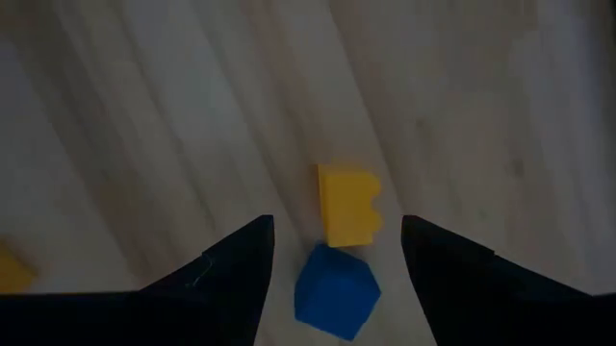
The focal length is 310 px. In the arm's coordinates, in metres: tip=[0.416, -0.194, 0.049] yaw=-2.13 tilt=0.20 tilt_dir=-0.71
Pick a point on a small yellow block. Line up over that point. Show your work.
Small yellow block: pixel (349, 186)
Spot straight below the gripper: (334, 210)
Error right in the picture: about 0.006 m
Error up in the picture: about 0.011 m
Picture right, in the arm's axes = (cos(yaw), sin(yaw)) = (cos(-2.13), sin(-2.13)) = (-0.531, -0.848)
Picture up, in the arm's axes = (-sin(yaw), cos(yaw)) = (0.848, -0.531)
Move = error right * picture right + error up * picture up = 0.006 * (-0.531, -0.848) + 0.011 * (0.848, -0.531) = (0.006, -0.011) m
Target = tip + move = (0.416, -0.194) + (0.006, -0.011) = (0.422, -0.205) m
Length of the move = sqrt(0.006^2 + (-0.011)^2) = 0.013 m
Already lined up (within 0.02 m)? 0.013 < 0.02, so yes
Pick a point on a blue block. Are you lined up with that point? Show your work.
Blue block: pixel (337, 287)
Spot straight below the gripper: (334, 210)
Error right in the picture: about 0.002 m
Error up in the picture: about -0.035 m
Picture right, in the arm's axes = (cos(yaw), sin(yaw)) = (cos(-2.13), sin(-2.13)) = (-0.531, -0.848)
Picture up, in the arm's axes = (-sin(yaw), cos(yaw)) = (0.848, -0.531)
Move = error right * picture right + error up * picture up = 0.002 * (-0.531, -0.848) + (-0.035) * (0.848, -0.531) = (-0.031, 0.017) m
Target = tip + move = (0.416, -0.194) + (-0.031, 0.017) = (0.385, -0.177) m
Length of the move = sqrt((-0.031)^2 + 0.017^2) = 0.035 m
Lined up (within 0.02 m)? 0.035 >= 0.02, so no
